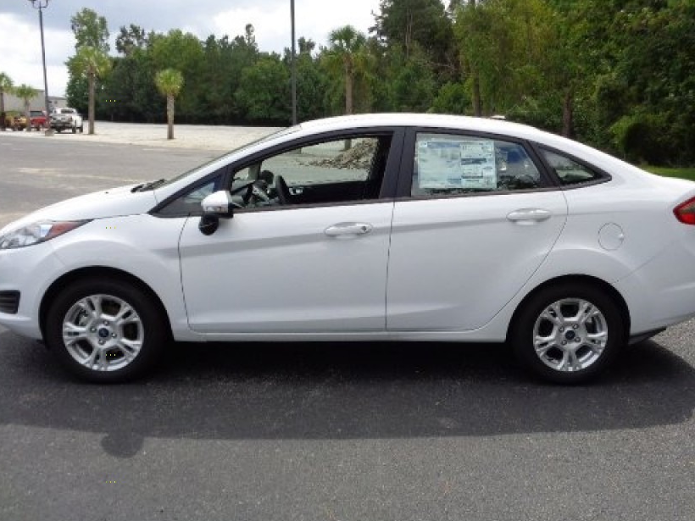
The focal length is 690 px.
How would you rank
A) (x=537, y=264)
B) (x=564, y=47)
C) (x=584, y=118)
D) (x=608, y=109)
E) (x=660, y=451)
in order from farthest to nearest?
(x=584, y=118) → (x=608, y=109) → (x=564, y=47) → (x=537, y=264) → (x=660, y=451)

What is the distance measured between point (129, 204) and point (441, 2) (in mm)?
71191

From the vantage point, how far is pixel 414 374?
458 cm

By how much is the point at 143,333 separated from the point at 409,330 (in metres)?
1.66

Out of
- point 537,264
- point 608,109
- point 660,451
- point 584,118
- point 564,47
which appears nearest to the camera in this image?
point 660,451

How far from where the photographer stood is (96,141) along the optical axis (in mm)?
44008

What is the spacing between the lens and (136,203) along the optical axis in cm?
436

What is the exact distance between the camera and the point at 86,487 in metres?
3.20

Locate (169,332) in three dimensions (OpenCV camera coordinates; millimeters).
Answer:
(-1119, 454, 4375)

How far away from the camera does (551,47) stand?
29.8 metres

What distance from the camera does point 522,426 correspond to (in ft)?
12.4

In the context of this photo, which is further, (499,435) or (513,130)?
(513,130)

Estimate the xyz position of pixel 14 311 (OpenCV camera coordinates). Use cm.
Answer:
(-208, 32, 438)

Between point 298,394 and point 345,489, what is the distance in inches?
44.6

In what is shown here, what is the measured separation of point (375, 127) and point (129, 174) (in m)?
16.3

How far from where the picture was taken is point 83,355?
4379 mm

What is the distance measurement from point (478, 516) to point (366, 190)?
2.26m

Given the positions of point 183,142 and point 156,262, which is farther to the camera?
point 183,142

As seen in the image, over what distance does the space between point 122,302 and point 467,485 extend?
238 cm

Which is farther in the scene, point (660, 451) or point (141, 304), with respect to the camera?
point (141, 304)

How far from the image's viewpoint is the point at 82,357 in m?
4.38

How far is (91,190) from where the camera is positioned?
50.2 feet

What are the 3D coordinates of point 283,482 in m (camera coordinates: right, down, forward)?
(-0.30, 1.04, 3.24)
